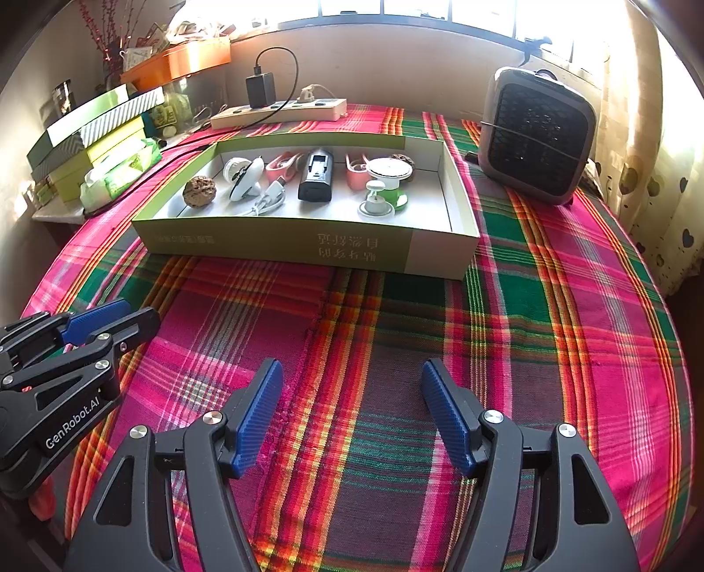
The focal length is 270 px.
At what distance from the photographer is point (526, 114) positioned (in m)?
0.169

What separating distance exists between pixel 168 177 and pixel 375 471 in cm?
38.0

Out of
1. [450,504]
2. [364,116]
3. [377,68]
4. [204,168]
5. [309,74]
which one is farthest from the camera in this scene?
[309,74]

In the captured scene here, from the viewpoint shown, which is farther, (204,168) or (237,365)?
(204,168)

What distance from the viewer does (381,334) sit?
13.6 cm

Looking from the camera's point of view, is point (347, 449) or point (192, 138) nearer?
point (347, 449)

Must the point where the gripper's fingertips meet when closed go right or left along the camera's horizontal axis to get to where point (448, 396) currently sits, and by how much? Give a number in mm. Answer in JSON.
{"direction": "right", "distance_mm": 33}

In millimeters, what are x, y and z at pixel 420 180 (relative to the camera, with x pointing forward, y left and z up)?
(227, -64, 105)

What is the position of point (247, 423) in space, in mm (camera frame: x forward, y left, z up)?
(72, 31, -39)

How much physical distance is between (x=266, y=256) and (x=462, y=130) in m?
0.397

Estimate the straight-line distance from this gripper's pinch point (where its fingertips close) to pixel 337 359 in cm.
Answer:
0.9

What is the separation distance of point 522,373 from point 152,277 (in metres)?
0.250

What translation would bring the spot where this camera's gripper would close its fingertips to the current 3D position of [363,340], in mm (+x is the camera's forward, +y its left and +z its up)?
(5, -5, 14)

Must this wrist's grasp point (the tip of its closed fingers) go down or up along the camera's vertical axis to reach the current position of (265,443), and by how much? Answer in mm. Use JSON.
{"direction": "down", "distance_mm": 29}

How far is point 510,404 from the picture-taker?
0.109 m

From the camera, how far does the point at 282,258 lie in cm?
16.3

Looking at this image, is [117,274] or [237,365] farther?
[117,274]

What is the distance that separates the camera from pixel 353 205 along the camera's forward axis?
20.4 centimetres

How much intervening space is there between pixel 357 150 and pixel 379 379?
0.206 metres

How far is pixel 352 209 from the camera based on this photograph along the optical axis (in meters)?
0.200

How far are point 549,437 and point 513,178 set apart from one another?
0.251m

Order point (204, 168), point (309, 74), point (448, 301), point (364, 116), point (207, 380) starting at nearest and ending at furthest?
point (207, 380) < point (448, 301) < point (204, 168) < point (364, 116) < point (309, 74)

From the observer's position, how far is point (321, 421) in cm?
10.9

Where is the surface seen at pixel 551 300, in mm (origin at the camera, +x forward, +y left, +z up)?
(146, -135, -4)

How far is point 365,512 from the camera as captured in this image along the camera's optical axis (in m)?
0.084

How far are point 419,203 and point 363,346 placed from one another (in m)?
0.132

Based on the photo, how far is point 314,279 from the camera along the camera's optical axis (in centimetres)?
15.9
